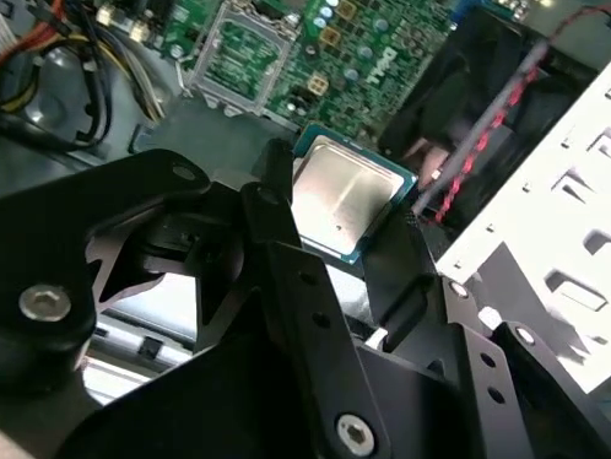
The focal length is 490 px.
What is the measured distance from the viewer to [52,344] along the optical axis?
6.1 centimetres

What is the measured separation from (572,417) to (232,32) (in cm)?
28.8

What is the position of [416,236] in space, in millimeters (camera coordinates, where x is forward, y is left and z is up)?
(138, -31, -2)

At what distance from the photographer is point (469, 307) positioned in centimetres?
11.6

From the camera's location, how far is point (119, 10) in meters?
0.286

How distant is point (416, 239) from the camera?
5.39 inches

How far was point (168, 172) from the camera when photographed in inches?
4.09

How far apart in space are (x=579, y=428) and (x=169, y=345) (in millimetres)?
202

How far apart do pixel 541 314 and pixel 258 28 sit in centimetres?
26.5

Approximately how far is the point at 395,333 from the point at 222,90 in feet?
0.744

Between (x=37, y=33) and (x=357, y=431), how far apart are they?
11.46 inches

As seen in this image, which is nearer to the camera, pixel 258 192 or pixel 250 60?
pixel 258 192

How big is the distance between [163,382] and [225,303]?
3.4cm

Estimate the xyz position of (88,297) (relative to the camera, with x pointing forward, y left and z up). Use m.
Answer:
(0.069, 0.031, -0.010)

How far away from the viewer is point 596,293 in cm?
44.0

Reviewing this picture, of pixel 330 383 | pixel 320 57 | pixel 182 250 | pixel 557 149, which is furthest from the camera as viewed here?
pixel 320 57

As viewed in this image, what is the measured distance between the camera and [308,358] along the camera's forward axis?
0.234ft

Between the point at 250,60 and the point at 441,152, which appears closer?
the point at 441,152

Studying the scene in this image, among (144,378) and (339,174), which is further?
(144,378)

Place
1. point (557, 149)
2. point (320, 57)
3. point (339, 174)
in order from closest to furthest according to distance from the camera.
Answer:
point (339, 174) → point (557, 149) → point (320, 57)

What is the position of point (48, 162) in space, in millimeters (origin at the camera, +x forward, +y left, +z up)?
(356, 191, 50)

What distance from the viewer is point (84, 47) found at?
31.0cm

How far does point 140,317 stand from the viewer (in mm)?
251
